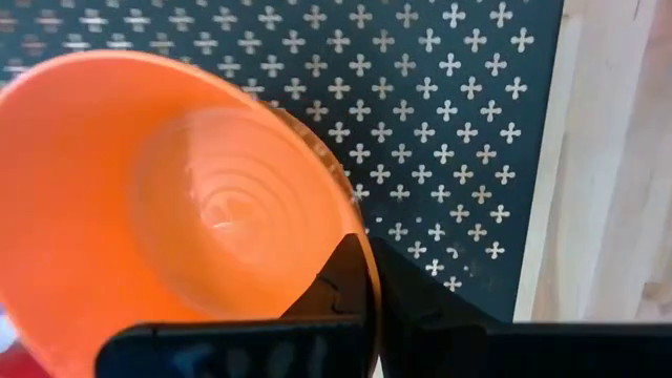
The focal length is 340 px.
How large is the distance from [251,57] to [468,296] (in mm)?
129

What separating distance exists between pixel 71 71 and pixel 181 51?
44mm

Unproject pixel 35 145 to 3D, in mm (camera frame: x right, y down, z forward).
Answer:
(-90, -14, 100)

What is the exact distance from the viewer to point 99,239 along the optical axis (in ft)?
0.416

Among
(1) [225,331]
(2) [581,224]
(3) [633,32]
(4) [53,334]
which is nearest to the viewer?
(1) [225,331]

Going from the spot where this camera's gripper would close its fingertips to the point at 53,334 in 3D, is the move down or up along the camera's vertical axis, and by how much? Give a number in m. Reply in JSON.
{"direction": "down", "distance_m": 0.028}

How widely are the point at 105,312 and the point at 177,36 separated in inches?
4.09

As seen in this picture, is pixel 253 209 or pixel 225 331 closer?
pixel 225 331

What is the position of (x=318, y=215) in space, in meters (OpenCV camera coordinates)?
(-0.007, 0.009, 0.124)

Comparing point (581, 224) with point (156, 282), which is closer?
point (156, 282)

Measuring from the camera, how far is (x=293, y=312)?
6.2 centimetres

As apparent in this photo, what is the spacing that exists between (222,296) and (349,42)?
11.1cm

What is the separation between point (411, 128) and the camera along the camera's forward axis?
12.6cm

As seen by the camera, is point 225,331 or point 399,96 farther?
point 399,96

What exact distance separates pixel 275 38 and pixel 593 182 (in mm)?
270

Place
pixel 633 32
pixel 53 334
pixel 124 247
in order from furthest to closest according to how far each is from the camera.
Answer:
pixel 633 32, pixel 124 247, pixel 53 334

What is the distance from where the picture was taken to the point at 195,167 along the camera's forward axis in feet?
0.424

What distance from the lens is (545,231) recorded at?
10.95 inches

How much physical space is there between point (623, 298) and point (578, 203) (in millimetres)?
104

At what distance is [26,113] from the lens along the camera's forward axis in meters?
0.091

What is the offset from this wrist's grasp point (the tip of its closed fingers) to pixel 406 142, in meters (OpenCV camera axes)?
(0.015, -0.038, 0.018)

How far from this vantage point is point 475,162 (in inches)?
5.07

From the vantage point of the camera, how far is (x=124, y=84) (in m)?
0.096

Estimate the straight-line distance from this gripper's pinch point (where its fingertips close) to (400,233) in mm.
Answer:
32

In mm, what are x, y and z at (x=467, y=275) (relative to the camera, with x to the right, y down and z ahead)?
(54, 35, 142)

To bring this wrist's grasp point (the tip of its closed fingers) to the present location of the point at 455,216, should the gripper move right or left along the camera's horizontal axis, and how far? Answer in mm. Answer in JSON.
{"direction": "right", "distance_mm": 36}

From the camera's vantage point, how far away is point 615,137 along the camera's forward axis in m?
0.254
